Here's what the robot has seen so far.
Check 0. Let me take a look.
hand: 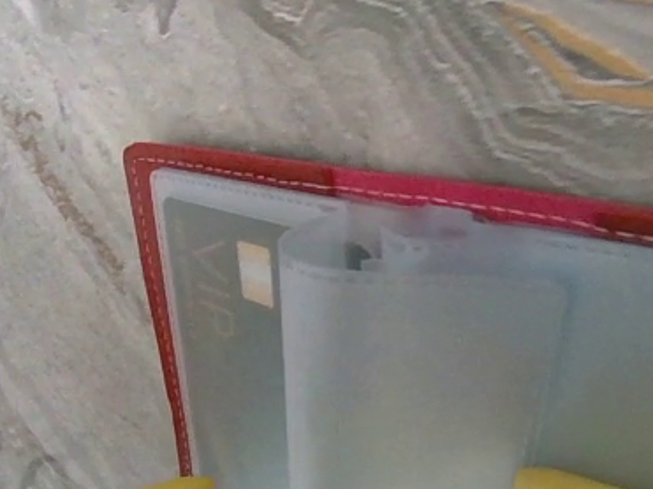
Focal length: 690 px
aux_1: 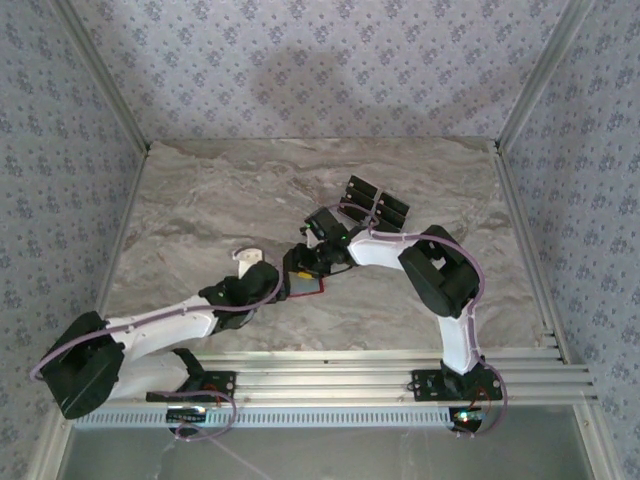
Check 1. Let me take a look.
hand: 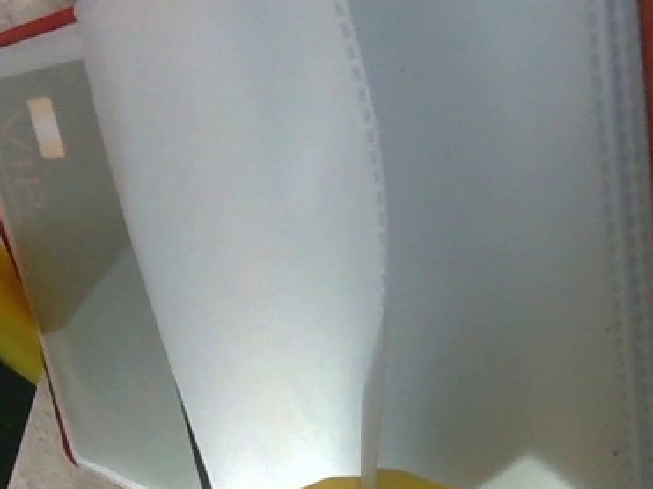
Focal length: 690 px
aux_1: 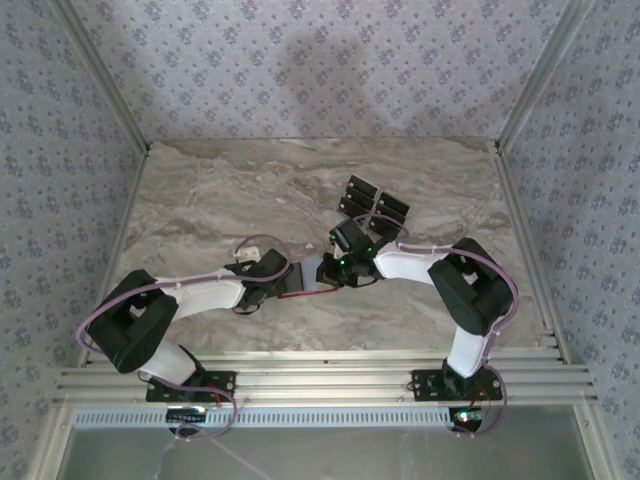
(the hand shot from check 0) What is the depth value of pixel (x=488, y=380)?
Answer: 3.5 in
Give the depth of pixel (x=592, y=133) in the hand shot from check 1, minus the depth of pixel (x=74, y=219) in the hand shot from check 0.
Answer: -4.8 in
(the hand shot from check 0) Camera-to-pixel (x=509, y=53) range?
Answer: 3.3 in
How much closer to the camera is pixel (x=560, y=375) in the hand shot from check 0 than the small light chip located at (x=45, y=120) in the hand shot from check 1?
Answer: 1.7 in
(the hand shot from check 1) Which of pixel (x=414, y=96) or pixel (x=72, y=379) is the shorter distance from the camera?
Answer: pixel (x=414, y=96)
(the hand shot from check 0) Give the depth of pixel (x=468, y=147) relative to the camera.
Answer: 3.7 in
